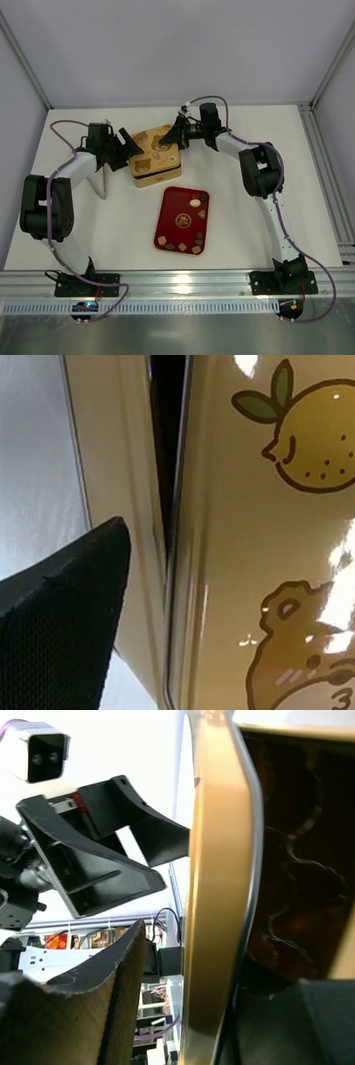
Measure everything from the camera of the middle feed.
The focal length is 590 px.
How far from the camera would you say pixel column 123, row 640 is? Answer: ~20.6cm.
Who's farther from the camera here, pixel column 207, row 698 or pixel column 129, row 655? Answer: Pixel column 129, row 655.
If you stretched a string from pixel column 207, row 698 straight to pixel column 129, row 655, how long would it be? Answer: ~5.0cm.
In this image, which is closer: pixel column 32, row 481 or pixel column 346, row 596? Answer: Pixel column 346, row 596.
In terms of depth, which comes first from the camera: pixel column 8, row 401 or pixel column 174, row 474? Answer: Pixel column 174, row 474.
